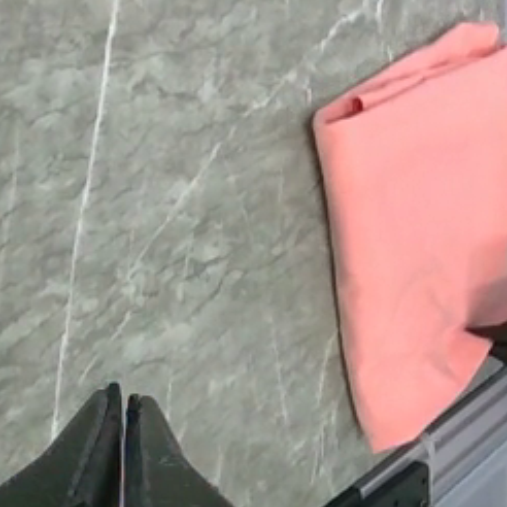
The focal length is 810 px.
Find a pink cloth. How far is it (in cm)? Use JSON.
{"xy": [417, 145], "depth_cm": 53.1}
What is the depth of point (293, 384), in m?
0.520
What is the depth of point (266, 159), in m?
0.468
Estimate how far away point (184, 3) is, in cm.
40.7
